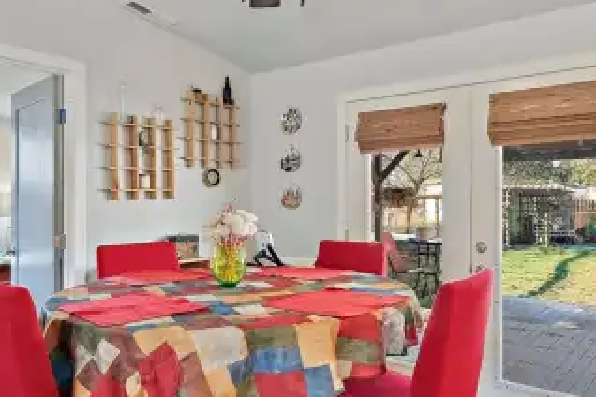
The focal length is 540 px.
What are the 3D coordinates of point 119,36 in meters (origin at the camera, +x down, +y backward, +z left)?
(-1.04, -3.54, 1.15)

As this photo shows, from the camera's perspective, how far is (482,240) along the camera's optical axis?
3.17 meters

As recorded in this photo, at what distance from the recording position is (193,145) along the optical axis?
3978mm

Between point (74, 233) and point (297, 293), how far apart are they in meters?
1.88

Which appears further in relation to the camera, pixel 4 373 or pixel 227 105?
pixel 227 105

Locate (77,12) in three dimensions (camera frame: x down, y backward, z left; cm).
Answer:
(-112, -332, 132)

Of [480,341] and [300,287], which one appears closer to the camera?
[480,341]

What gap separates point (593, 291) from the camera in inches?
112

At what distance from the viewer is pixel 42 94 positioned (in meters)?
3.51

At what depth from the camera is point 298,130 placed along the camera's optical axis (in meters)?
4.09

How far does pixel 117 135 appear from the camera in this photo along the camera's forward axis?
3520 mm

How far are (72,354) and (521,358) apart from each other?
2489mm

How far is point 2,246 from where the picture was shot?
20.3ft

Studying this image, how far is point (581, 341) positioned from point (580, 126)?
3.77 ft

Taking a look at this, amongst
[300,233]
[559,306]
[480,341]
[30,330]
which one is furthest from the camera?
[300,233]

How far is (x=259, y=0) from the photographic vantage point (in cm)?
229

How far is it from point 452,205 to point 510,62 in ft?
2.88

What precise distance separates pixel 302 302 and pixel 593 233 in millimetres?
1838

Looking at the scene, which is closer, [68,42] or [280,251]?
[68,42]

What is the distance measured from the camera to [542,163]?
3.00 meters

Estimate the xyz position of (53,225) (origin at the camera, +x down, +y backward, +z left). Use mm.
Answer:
(171, -3397, 1511)

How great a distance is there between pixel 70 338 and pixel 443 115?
8.10 ft

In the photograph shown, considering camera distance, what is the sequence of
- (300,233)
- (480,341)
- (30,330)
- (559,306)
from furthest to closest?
(300,233)
(559,306)
(480,341)
(30,330)
